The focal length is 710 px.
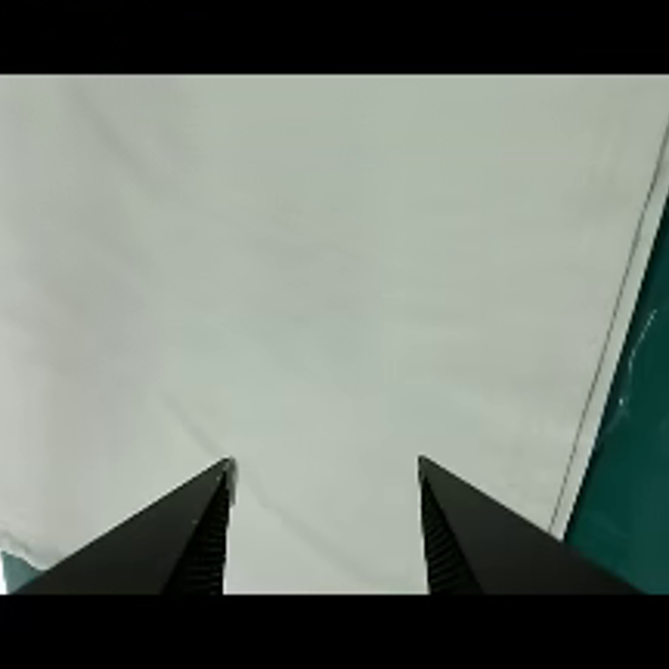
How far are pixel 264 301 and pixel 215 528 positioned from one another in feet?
0.728

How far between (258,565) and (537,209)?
0.810 feet

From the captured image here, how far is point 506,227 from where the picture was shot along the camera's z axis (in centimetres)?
30.9

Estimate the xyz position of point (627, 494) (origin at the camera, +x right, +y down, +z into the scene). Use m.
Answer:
(0.129, 0.071, 0.321)

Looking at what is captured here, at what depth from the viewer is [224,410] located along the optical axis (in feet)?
1.265

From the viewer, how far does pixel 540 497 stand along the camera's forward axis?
13.14 inches

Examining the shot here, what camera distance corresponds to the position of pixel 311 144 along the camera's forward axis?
0.331 metres

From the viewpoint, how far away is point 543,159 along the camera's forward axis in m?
0.298

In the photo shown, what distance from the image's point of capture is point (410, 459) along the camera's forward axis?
1.158 feet

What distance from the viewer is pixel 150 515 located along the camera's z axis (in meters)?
0.130

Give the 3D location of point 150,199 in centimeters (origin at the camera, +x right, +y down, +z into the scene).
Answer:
(-9.6, -7.0, 36.7)

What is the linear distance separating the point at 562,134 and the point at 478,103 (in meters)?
0.036

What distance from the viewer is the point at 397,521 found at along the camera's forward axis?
1.194 ft

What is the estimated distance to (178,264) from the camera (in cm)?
37.1

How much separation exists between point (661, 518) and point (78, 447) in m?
0.323

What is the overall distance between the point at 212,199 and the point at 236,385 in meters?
0.098

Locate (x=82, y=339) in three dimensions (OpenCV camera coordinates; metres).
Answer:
(-0.148, 0.003, 0.408)

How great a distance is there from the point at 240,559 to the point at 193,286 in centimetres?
16.3
